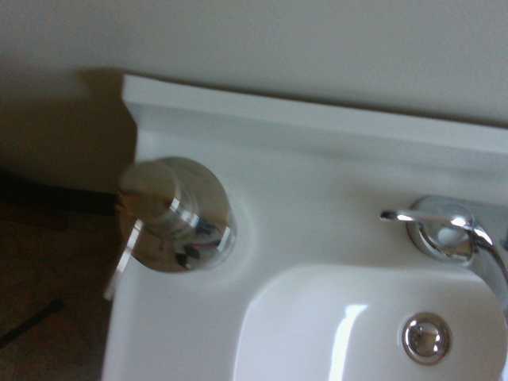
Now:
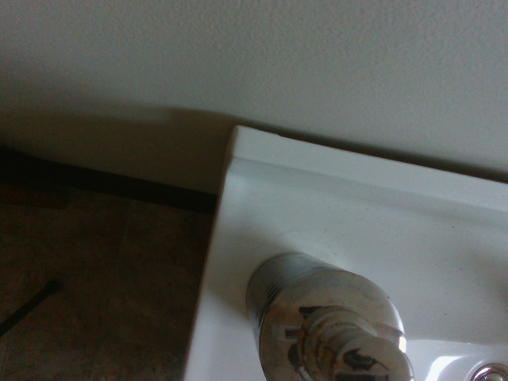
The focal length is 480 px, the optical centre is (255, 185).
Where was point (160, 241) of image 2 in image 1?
hidden
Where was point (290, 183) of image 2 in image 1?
[190, 133]
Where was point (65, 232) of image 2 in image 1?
[66, 254]
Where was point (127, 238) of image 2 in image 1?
hidden
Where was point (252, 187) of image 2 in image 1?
[160, 140]
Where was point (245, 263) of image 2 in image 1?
hidden
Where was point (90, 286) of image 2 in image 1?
[91, 303]
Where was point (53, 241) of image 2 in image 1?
[55, 262]
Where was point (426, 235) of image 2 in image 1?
[314, 172]
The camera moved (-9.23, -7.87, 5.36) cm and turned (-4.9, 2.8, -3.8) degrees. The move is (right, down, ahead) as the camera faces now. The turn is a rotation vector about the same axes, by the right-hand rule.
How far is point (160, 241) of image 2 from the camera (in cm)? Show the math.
Match in image 1: hidden, so can't triangulate
Depth by eye ~ 118.4 cm
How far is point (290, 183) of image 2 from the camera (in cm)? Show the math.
Match in image 1: (190, 133)
Lens distortion: small
Without the rotation = (190, 133) rotated by (4.9, -2.8, 3.8) degrees = (170, 85)
Disparity in x = 170 - 290 = -120 px
Pixels from centre = 170 - 255 = -85 px
Depth = (focal length * move right - pixels from centre * move ahead) / disparity = (480 * (-9.23) - (-85) * 5.36) / (-120) = (-4430.4 - (-455.6)) / (-120) = -3974.8 / (-120) = 33.1 cm
